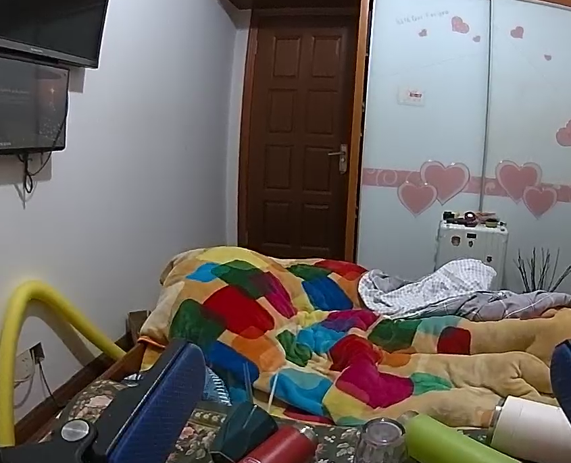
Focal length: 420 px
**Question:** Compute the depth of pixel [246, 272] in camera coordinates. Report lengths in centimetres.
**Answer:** approx. 116.4 centimetres

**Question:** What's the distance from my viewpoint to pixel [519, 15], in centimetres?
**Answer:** approx. 193.0 centimetres

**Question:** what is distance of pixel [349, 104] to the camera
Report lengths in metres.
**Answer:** approx. 2.873 metres

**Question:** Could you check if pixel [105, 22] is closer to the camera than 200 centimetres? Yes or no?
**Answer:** yes

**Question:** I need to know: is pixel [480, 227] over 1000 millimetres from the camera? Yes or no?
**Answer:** yes

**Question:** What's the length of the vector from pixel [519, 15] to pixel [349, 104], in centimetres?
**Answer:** approx. 135.1 centimetres

